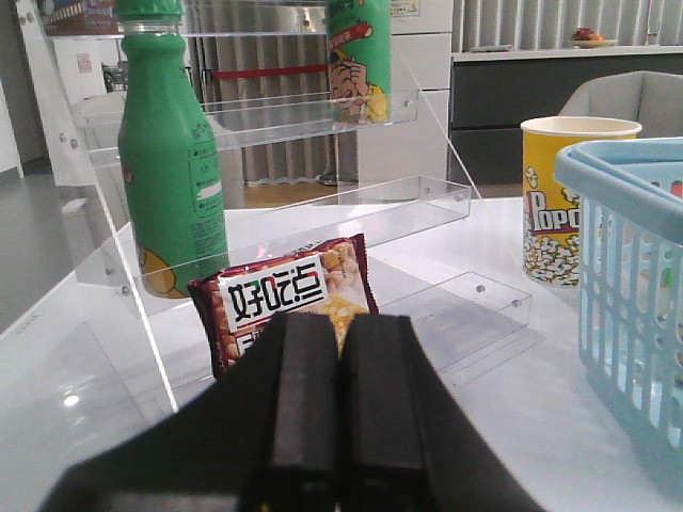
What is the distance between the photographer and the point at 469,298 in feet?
1.911

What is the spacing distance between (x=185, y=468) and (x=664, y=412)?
1.157 ft

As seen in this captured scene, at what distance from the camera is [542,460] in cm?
35.6

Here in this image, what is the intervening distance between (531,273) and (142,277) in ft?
1.452

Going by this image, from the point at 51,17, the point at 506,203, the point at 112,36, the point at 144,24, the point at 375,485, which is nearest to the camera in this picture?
the point at 375,485

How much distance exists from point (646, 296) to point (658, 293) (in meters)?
0.018

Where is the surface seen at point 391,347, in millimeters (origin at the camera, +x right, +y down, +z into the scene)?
(9, 22, 100)

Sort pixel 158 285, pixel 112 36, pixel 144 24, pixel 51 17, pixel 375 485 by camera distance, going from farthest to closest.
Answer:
pixel 112 36, pixel 51 17, pixel 158 285, pixel 144 24, pixel 375 485

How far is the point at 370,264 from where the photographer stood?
68.6cm

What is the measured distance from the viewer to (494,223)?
31.98 inches

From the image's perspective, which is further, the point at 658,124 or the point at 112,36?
the point at 658,124

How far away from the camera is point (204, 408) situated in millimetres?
78

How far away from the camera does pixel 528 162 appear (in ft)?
1.897

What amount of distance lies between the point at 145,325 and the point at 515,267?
0.469m

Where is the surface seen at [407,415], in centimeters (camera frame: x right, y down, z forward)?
(1.0, 2.8, 8.0)

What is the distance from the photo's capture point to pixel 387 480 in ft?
0.224

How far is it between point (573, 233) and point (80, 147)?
18.99 inches

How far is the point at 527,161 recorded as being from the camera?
0.580 meters

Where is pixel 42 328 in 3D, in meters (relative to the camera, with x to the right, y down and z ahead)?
(-0.314, 0.100, 0.552)

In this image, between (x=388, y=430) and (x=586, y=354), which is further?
(x=586, y=354)

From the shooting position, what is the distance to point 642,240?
0.318 metres

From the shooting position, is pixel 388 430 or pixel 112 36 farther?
pixel 112 36

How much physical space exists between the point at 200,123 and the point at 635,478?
36.8 centimetres
